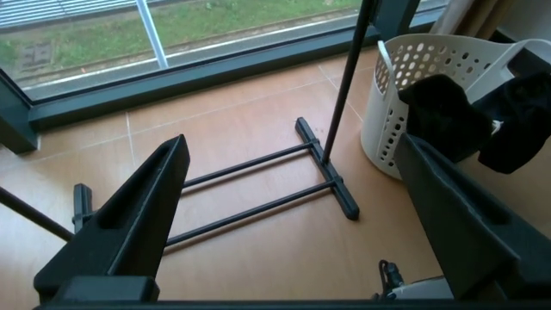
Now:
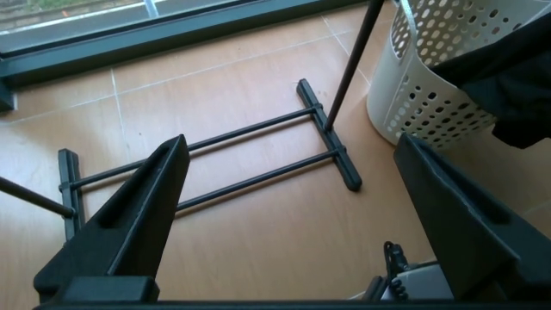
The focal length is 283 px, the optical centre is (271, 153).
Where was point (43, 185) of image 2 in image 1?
[57, 218]
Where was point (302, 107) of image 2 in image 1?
[301, 142]
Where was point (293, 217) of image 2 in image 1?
[293, 245]
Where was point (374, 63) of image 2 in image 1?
[366, 102]
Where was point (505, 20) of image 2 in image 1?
[476, 61]
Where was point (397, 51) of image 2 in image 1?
[380, 86]
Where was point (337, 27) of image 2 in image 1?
[330, 72]
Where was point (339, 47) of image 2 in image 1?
[333, 89]
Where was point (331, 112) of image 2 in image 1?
[327, 144]
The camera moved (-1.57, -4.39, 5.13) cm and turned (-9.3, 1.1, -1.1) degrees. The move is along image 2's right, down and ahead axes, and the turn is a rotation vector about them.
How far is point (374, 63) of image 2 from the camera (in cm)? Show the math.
Same point in image 1: (366, 102)
Lens distortion: small
With the camera's turn undone = (366, 102) rotated by (9.3, -1.1, 1.1) degrees = (365, 55)
Shift in x = 365 − 374 = -9 px, too small to triangulate
Estimated depth ≈ 100.2 cm
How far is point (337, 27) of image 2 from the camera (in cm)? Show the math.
Same point in image 1: (330, 72)
Lens distortion: small
With the camera's turn undone = (330, 72) rotated by (9.3, -1.1, 1.1) degrees = (330, 21)
Shift in x = 330 − 337 = -7 px, too small to triangulate
Estimated depth ≈ 107.1 cm
